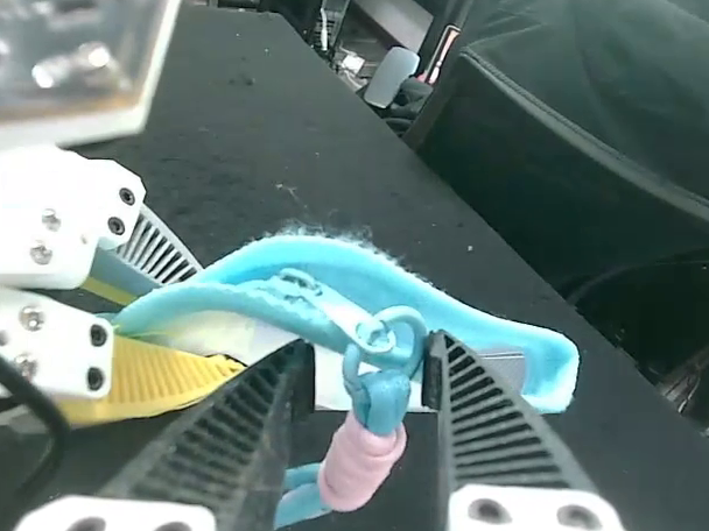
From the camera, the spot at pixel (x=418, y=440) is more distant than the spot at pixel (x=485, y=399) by nine inches.
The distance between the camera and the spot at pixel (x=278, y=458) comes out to four inches.
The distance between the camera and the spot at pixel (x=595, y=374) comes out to seventeen inches.
